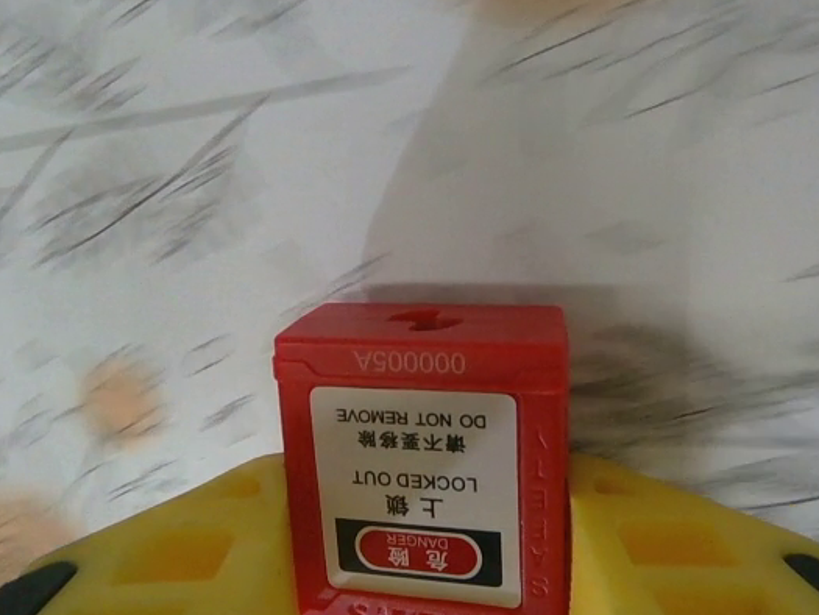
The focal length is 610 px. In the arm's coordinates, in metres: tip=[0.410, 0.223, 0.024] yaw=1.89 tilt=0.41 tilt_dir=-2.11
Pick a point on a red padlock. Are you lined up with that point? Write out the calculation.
Red padlock: at (423, 414)
Spot straight below the gripper: (427, 489)
Gap right in the image ≈ 0.004 m
Gap up in the image ≈ 0.018 m
Image right, in the arm's axes = (cos(yaw), sin(yaw)) = (cos(1.89), sin(1.89)) = (-0.314, 0.949)
Image up, in the arm's axes = (-sin(yaw), cos(yaw)) = (-0.949, -0.314)
Move = gap right × image right + gap up × image up = 0.004 × (-0.314, 0.949) + 0.018 × (-0.949, -0.314) = (-0.018, -0.002) m
Target = tip + move = (0.410, 0.223) + (-0.018, -0.002) = (0.392, 0.221) m
Distance to move = √((-0.018)² + (-0.002)²) = 0.018 m
Lined up (within 0.02 m)? 0.018 < 0.02, so yes
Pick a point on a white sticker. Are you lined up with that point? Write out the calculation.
White sticker: at (417, 464)
Spot straight below the gripper: (427, 489)
Gap right in the image ≈ 0.003 m
Gap up in the image ≈ 0.011 m
Image right, in the arm's axes = (cos(yaw), sin(yaw)) = (cos(1.89), sin(1.89)) = (-0.314, 0.949)
Image up, in the arm's axes = (-sin(yaw), cos(yaw)) = (-0.949, -0.314)
Move = gap right × image right + gap up × image up = 0.003 × (-0.314, 0.949) + 0.011 × (-0.949, -0.314) = (-0.011, -0.001) m
Target = tip + move = (0.410, 0.223) + (-0.011, -0.001) = (0.399, 0.222) m
Distance to move = √((-0.011)² + (-0.001)²) = 0.011 m
Lined up (within 0.02 m)? 0.011 < 0.02, so yes
